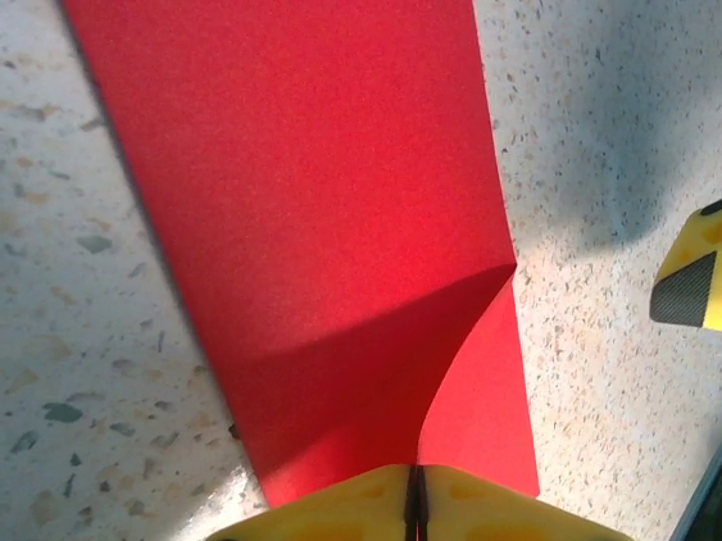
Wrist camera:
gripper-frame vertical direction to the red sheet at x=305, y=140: Up.
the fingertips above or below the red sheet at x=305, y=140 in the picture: Below.
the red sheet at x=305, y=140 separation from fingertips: 71 mm.
